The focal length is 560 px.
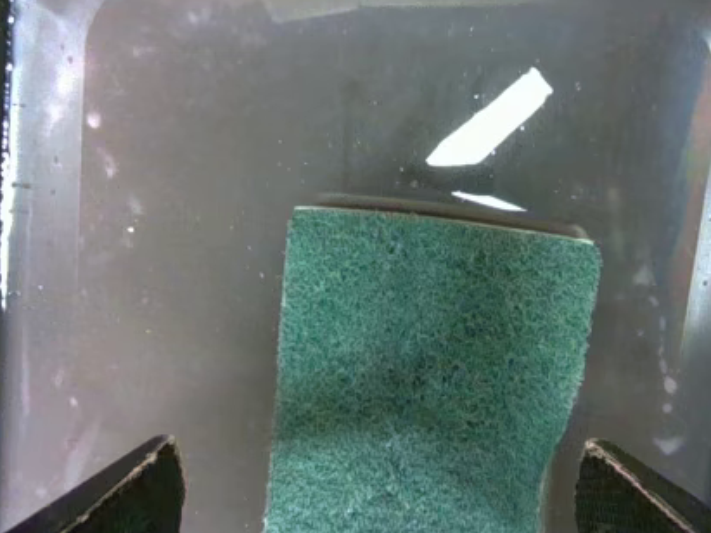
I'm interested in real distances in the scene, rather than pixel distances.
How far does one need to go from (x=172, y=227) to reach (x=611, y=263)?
0.331 ft

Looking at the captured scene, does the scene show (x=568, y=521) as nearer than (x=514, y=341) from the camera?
No

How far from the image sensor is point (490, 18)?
12.0cm

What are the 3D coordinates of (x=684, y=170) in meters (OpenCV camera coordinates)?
(0.071, -0.021, 0.118)

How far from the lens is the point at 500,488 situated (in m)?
0.100

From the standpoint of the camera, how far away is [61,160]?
135 millimetres

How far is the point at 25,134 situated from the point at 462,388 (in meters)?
0.117

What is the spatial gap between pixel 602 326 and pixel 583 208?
27 millimetres

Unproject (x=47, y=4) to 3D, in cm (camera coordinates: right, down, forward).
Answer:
(-7.1, -6.1, 13.2)

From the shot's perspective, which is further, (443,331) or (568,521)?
(568,521)

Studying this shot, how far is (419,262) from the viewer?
0.099m

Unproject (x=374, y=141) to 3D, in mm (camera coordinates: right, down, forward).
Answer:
(4, -28, 126)

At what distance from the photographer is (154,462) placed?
8.6 centimetres

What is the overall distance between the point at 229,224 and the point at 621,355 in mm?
95

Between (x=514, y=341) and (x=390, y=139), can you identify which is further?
(x=390, y=139)

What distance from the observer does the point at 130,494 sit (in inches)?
3.08

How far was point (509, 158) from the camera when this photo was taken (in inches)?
4.83

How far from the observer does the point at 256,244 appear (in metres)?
0.132

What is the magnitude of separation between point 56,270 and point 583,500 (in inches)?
4.95

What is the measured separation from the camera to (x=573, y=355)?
97 mm

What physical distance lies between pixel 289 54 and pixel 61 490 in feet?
0.398
